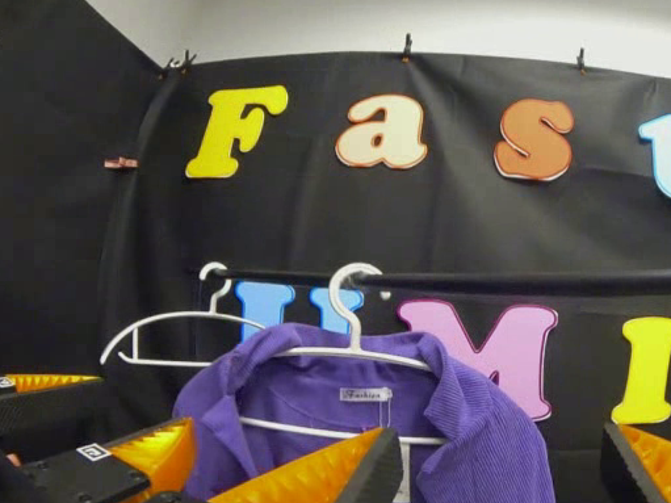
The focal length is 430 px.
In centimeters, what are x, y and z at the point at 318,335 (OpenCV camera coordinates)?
(-2.1, 9.6, 42.8)

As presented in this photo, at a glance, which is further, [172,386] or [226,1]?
[226,1]

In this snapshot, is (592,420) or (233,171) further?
(233,171)

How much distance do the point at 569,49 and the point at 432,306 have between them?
3.147 feet

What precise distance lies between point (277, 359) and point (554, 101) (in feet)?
3.179

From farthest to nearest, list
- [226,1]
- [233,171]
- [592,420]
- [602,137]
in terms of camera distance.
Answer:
[226,1] → [233,171] → [602,137] → [592,420]

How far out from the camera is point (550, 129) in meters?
0.893

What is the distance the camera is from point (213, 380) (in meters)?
0.383

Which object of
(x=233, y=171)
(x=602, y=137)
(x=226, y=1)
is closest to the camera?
(x=602, y=137)

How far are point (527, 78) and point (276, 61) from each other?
74.6cm

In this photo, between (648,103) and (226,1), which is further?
(226,1)

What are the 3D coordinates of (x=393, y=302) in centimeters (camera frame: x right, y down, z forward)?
(12.1, 12.4, 88.9)

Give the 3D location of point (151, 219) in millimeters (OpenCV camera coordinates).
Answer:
(-551, -93, 1143)

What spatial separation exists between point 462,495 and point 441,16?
1.849 meters

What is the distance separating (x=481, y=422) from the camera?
346 millimetres

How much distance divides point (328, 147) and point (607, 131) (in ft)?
2.350

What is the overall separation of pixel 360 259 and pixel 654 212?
714 millimetres

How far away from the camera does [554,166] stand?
2.849 feet

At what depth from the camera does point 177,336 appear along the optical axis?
1.079 m

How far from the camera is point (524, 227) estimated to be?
856 mm

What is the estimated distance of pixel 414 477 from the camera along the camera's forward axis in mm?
361

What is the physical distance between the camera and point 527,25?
4.525 feet

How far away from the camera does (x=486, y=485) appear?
0.337m
